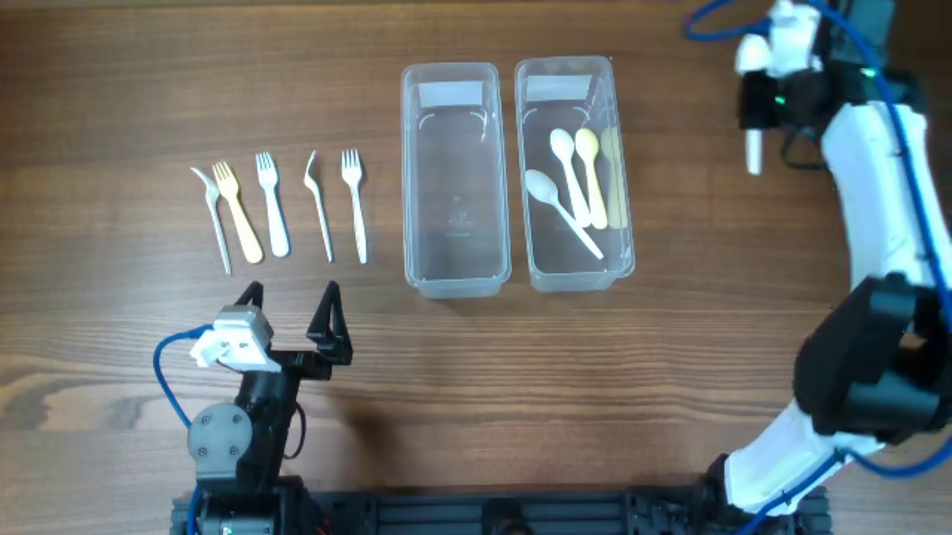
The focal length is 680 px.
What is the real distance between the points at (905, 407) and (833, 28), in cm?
36.5
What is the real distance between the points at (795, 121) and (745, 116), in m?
0.061
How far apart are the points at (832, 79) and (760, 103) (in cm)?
16.6
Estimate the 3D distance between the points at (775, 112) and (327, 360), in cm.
55.1
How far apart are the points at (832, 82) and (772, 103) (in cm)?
15.1
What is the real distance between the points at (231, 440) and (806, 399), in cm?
47.0
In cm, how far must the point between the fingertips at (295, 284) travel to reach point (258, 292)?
4.8
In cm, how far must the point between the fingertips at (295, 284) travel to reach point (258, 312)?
5.8
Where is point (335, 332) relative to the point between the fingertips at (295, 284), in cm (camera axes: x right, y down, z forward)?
4.9, 5.0, -2.1
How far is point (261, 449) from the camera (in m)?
0.617
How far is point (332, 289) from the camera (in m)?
0.723
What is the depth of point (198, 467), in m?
0.576
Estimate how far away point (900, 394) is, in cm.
48.0
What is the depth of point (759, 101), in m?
0.753
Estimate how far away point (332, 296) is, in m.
0.720
